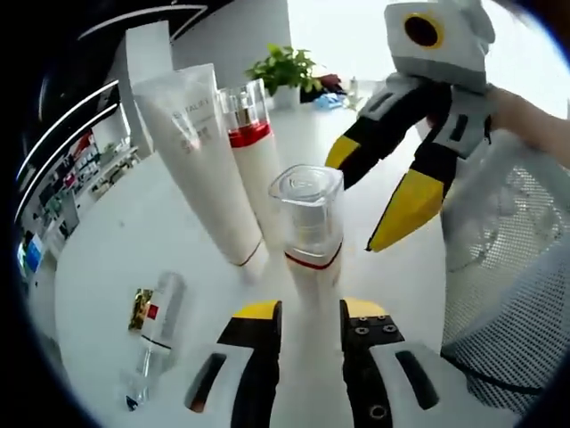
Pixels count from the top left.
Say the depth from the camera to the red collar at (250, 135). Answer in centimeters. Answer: 12.8 cm
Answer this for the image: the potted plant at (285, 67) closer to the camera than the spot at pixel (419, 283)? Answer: no
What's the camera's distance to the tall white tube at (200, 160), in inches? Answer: 3.8 in
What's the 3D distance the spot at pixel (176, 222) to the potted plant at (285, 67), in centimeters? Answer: 83.8 cm
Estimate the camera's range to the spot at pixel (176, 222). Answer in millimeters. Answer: 263 mm
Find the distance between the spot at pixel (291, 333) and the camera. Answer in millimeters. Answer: 139 mm
